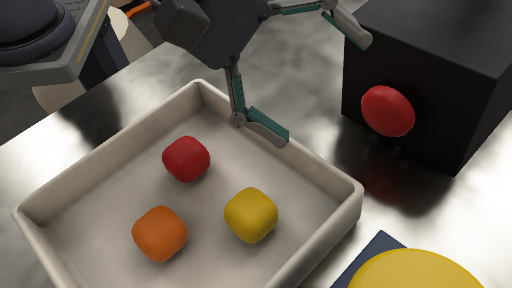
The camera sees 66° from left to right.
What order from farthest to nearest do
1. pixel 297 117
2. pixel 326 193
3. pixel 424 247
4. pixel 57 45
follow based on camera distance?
pixel 57 45 → pixel 297 117 → pixel 326 193 → pixel 424 247

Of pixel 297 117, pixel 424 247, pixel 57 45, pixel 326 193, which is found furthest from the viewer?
pixel 57 45

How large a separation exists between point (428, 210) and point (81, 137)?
0.408 m

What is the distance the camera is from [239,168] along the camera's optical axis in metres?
0.424

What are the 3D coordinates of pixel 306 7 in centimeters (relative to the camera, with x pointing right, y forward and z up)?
(3.9, 30.6, 10.6)

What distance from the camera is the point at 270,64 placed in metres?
0.538

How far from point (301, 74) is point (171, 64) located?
0.620ft

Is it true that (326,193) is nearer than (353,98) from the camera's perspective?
Yes

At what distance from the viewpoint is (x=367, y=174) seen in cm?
40.7

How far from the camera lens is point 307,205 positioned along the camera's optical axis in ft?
1.262

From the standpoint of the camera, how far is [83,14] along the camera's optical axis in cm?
61.1

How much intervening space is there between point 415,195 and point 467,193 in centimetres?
4.8

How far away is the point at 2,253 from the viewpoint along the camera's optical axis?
0.405 meters

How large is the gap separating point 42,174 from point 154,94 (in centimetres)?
16.7

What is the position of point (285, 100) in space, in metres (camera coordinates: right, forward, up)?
(0.037, 0.491, 0.054)

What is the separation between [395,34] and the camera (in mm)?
340

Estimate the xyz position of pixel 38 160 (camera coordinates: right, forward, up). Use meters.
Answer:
(-0.265, 0.482, -0.020)

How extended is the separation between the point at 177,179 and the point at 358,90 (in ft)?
0.690

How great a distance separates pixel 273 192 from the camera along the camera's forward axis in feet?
1.310

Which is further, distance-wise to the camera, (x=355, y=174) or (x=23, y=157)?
(x=23, y=157)

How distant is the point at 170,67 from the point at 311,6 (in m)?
0.306

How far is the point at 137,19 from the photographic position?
2.453 metres
